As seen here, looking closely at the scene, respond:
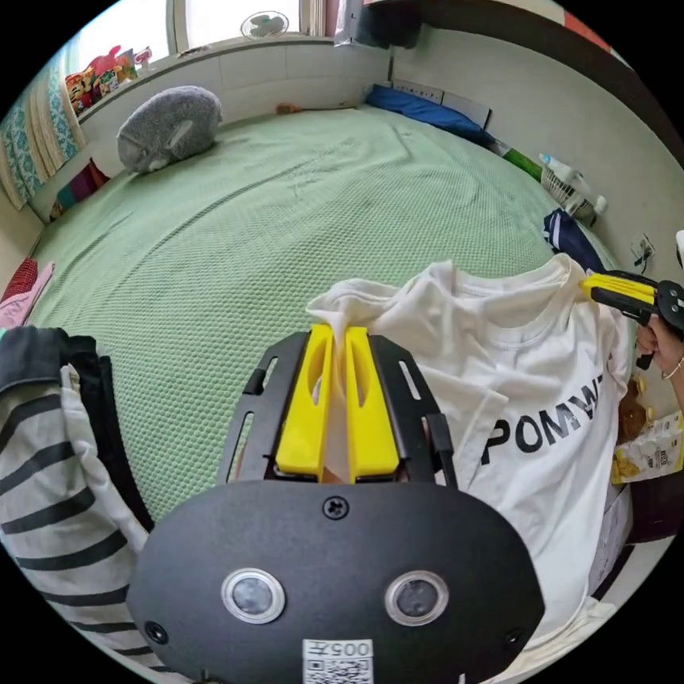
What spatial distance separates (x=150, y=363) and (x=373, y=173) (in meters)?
0.458

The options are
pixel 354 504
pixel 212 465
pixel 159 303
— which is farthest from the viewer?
pixel 159 303

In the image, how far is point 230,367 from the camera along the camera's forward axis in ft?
0.635

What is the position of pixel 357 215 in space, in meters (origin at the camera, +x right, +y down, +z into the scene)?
(0.022, -0.179, 0.286)

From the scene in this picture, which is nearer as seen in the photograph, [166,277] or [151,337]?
[151,337]

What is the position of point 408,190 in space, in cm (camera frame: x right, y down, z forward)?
(11.4, -25.7, 31.8)

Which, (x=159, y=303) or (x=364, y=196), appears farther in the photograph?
(x=364, y=196)

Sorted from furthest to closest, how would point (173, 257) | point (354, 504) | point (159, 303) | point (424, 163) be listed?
point (424, 163) > point (173, 257) > point (159, 303) > point (354, 504)

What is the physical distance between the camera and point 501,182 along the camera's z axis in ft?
1.359

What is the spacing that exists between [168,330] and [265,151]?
1.801ft

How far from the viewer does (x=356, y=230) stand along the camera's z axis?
274 mm

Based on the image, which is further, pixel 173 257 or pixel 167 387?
pixel 173 257

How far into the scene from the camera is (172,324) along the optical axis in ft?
0.700

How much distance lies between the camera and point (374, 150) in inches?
17.17

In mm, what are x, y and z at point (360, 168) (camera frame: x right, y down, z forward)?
(36, -336, 354)

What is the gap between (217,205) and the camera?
0.313 meters

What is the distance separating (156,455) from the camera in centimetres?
16.0

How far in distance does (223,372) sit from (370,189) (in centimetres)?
34.5

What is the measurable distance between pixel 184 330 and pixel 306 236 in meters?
0.186

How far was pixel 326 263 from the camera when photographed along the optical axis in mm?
250

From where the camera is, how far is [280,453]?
0.065m

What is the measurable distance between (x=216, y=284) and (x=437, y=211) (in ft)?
1.092

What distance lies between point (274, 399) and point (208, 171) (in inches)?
25.38
